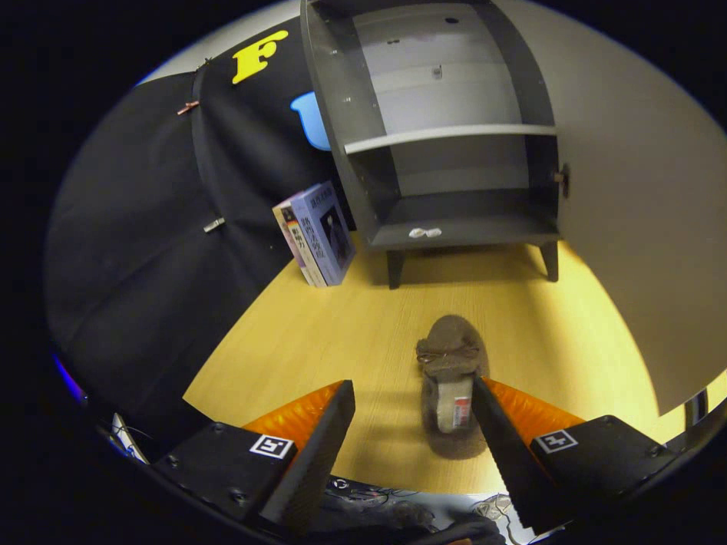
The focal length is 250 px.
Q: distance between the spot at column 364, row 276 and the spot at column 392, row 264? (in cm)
approx. 11.2 cm
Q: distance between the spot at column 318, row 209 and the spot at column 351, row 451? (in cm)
approx. 52.0 cm
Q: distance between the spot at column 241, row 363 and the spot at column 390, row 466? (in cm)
approx. 37.6 cm
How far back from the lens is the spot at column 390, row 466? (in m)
approx. 0.213 m
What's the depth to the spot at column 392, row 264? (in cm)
approx. 50.3 cm
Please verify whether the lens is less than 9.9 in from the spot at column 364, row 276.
no
